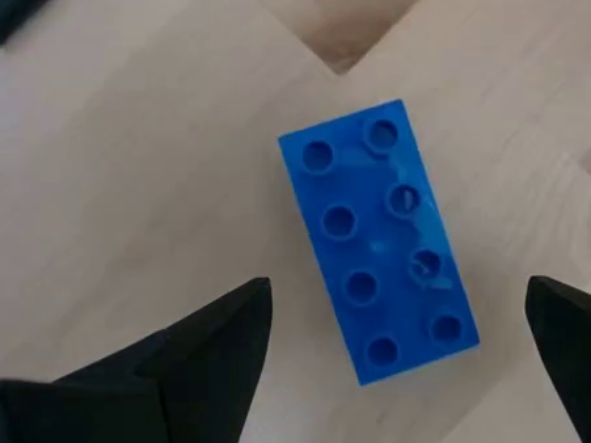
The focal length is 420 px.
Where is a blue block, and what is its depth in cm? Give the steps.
Position in the image: (379, 240)
Endpoints: (338, 119), (420, 365)
Span in pixels = sqrt((420 - 338)^2 + (365 - 119)^2) = 259 px
Real span: about 6.3 cm
Distance = focal length * real span / span in pixels = 420 * 6.3 / 259 = 10.2 cm
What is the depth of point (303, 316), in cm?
12.1
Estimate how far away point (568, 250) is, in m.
0.13
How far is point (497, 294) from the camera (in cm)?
12.6
